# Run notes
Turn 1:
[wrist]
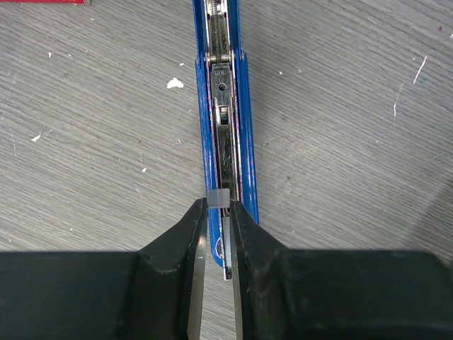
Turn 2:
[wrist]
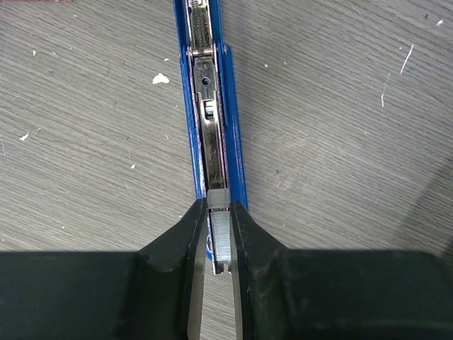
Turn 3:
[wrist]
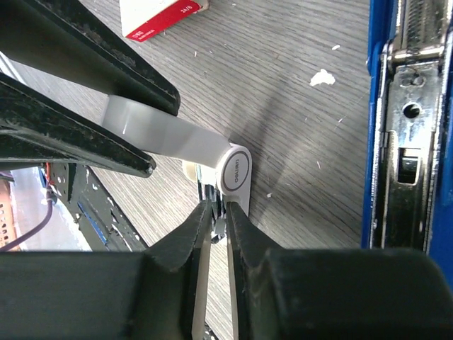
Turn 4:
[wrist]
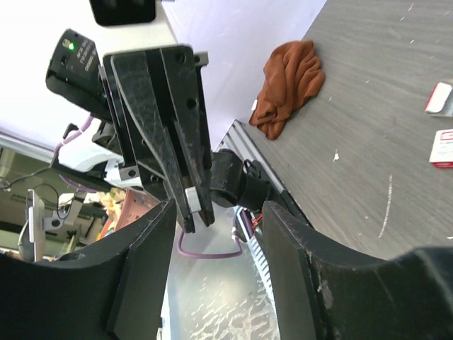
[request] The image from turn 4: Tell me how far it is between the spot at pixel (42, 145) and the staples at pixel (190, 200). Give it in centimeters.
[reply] 69.6
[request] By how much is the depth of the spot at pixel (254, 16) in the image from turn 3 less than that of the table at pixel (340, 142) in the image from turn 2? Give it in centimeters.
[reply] 5.1
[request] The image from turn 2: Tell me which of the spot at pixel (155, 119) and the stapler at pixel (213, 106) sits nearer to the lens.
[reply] stapler at pixel (213, 106)
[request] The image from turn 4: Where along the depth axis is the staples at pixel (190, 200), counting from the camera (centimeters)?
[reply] 16.4
